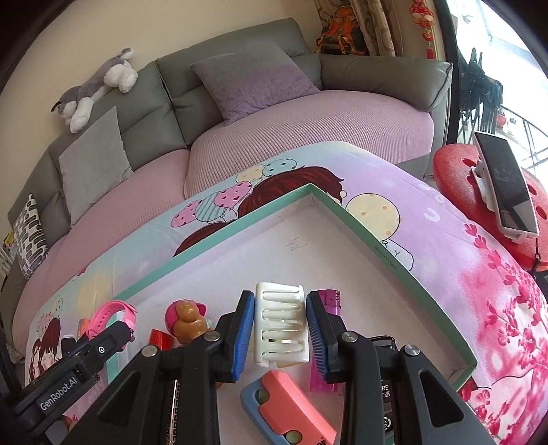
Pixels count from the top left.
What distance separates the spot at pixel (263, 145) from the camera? The camera is 43.9 cm from the spot at pixel (263, 145).
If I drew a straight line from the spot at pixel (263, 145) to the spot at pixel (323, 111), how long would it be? The distance is about 22.6 cm.
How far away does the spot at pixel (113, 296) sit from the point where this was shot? The spot at pixel (113, 296) sits about 24.5 cm away.
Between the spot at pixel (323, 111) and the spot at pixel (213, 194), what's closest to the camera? It looks like the spot at pixel (213, 194) is nearer.
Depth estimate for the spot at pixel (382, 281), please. Close to 16.1 cm.
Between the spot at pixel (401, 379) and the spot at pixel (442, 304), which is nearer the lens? It looks like the spot at pixel (401, 379) is nearer.
